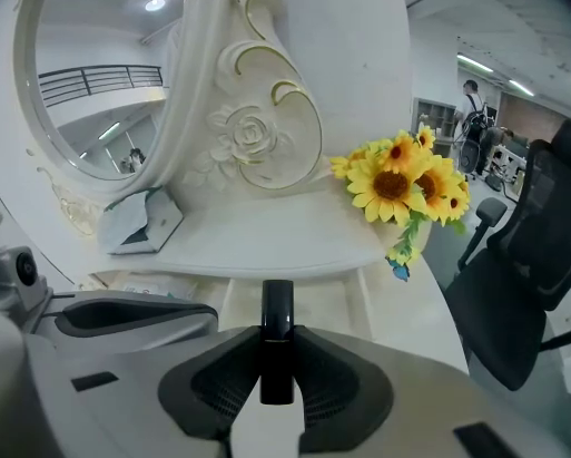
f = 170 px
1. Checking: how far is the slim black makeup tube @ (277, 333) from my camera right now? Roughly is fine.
It's about 10 cm away.
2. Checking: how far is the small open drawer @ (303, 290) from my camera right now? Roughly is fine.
It's about 21 cm away.
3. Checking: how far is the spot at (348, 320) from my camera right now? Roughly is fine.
It's about 17 cm away.
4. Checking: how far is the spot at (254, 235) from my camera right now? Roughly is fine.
It's about 20 cm away.
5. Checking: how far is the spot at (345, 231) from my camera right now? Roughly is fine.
It's about 18 cm away.
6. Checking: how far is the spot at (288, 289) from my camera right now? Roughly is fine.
It's about 11 cm away.
